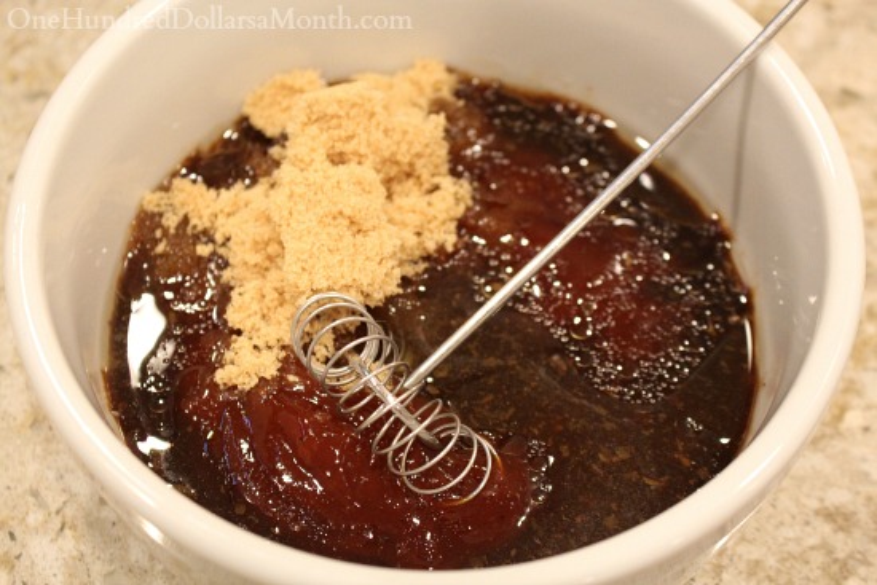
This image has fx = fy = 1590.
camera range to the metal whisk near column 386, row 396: 27.5 centimetres.
